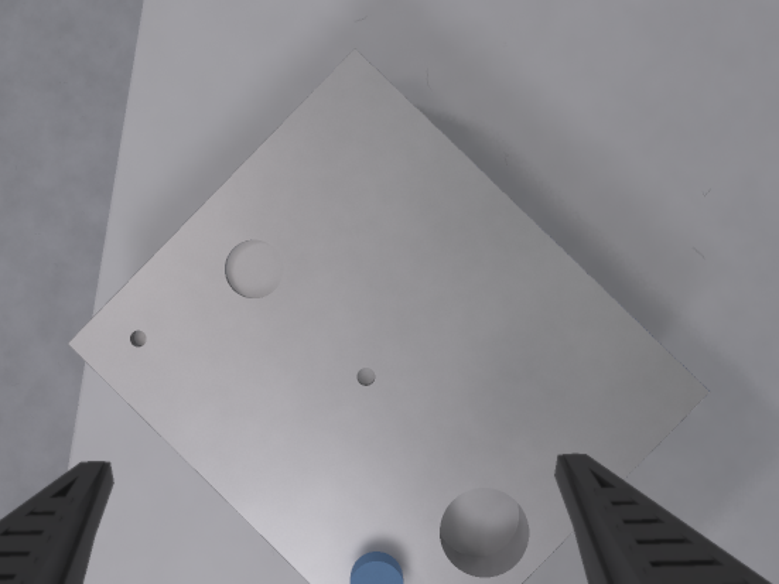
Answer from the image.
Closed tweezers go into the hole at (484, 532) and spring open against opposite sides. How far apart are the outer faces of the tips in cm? 4 centimetres
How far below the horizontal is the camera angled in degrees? 87 deg
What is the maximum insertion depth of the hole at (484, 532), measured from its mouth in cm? 2 centimetres
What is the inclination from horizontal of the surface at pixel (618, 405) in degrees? 0 deg
